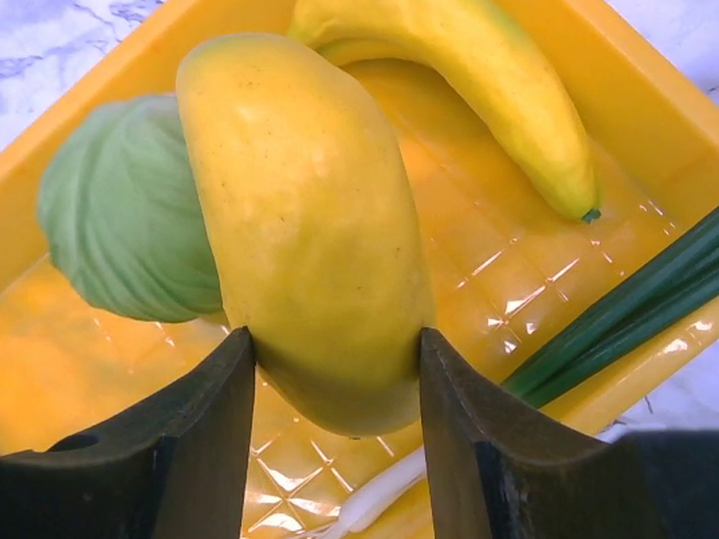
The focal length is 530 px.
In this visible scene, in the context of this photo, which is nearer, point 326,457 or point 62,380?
point 326,457

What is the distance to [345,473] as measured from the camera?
0.825 ft

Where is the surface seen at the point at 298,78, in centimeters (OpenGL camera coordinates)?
(-1.4, 4.4, -12.1)

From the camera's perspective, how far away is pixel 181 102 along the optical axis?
125 millimetres

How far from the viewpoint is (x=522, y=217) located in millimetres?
250

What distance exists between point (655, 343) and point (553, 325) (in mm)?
61

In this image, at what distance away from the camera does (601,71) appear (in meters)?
0.206

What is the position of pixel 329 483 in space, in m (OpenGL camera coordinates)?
(-0.014, -0.103, -0.252)

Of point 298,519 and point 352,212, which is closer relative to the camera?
point 352,212

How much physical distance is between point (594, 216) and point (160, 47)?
19.9 cm

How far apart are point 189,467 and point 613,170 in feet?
0.757

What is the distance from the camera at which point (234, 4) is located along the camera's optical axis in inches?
9.23

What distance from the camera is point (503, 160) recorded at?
254 millimetres

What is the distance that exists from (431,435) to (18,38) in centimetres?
34.5

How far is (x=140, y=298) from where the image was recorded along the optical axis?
211 millimetres

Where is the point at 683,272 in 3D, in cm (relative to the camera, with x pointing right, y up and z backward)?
(11.3, -0.1, -18.2)

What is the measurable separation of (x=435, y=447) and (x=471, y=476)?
0.119 ft

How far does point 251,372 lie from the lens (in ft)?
0.413

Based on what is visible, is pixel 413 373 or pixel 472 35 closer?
pixel 413 373

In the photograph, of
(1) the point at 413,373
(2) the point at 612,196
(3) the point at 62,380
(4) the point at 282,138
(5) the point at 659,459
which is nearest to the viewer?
(5) the point at 659,459

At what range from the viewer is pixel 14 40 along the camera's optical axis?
1.033 feet

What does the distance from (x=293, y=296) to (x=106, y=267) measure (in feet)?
0.381

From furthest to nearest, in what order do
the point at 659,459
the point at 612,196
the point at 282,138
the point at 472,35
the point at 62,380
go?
the point at 62,380 → the point at 612,196 → the point at 472,35 → the point at 282,138 → the point at 659,459
